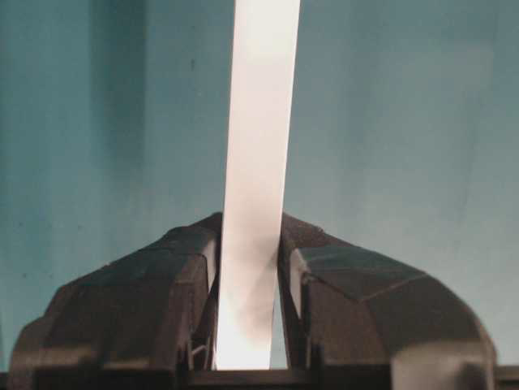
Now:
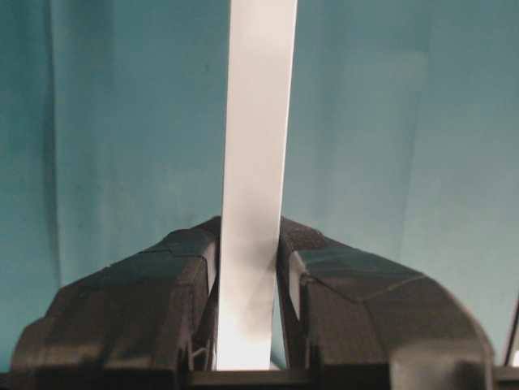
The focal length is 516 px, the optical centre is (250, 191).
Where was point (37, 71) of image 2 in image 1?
out of view
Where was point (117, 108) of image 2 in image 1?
[67, 103]
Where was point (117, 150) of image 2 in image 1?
[68, 162]
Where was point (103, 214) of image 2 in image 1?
[50, 249]
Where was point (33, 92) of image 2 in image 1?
out of view
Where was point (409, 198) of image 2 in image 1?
[466, 226]
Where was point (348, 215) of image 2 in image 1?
[384, 249]
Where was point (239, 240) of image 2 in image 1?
moved
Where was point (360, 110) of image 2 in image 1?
[403, 107]
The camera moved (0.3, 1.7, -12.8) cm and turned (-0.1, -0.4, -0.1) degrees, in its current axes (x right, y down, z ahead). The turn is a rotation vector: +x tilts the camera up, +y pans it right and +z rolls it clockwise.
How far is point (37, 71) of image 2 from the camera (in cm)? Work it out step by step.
Same point in image 1: out of view, so can't triangulate
Depth by eye ~ 44.4 cm
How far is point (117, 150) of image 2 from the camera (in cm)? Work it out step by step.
Same point in image 1: (68, 162)
Lens distortion: small
Without the rotation = (68, 162) rotated by (0.1, 0.4, 0.1) degrees = (72, 161)
Shift in x = 72 - 117 = -45 px
Pixels from centre = 72 - 250 = -178 px
Depth = (focal length * move right - pixels from centre * move ahead) / shift = (516 * 0.3 - (-178) * (-12.8)) / (-45) = (154.8 - 2278.4) / (-45) = -2123.6 / (-45) = 47.2 cm
